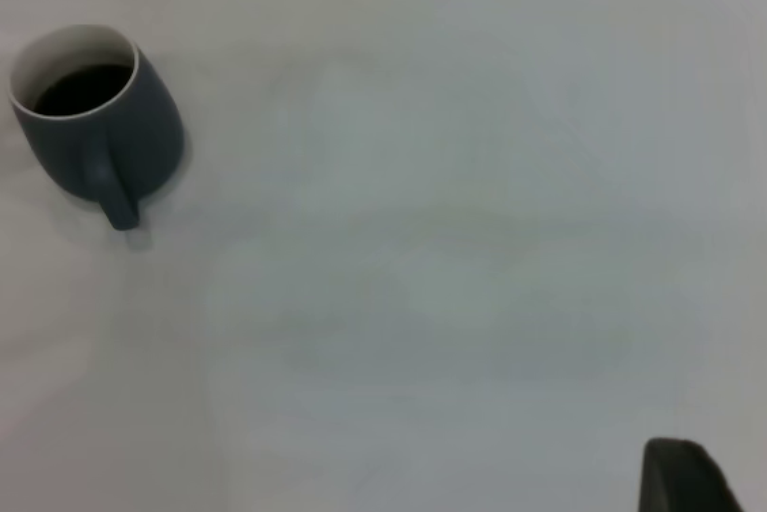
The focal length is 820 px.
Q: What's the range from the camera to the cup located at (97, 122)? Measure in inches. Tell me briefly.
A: From where the picture was taken, the cup located at (97, 122) is about 19.6 inches away.
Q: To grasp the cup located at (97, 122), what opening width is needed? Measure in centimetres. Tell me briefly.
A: A gripper closing on the cup located at (97, 122) needs an opening of about 9.2 centimetres.
